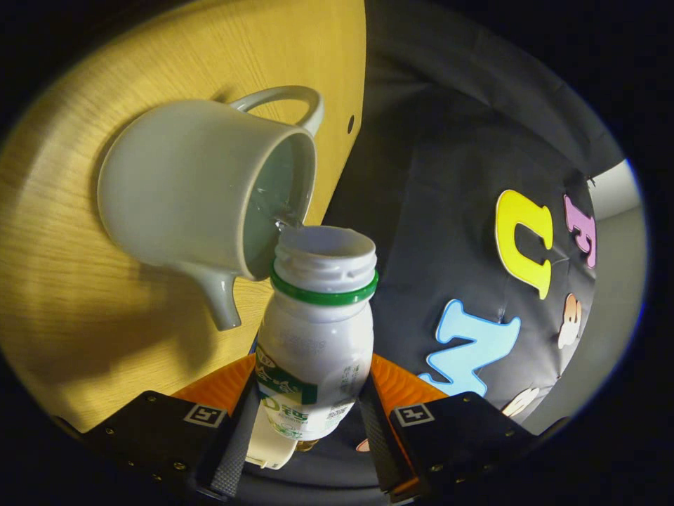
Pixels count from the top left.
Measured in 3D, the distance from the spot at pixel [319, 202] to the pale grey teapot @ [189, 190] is 0.45 metres.
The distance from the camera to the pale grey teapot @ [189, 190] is 0.05 metres.
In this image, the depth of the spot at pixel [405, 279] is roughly 0.52 metres.
